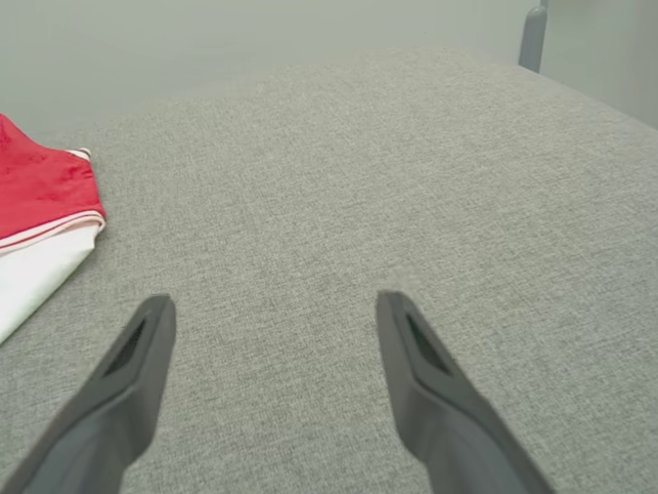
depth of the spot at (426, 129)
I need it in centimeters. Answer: Around 34 centimeters
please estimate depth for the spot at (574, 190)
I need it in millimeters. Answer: Around 286 millimeters
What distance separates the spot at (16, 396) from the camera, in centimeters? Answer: Around 19 centimeters
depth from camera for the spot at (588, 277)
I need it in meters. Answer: Around 0.24 meters
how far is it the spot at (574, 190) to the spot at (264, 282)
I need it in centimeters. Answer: Around 17 centimeters
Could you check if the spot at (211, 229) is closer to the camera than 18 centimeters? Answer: No
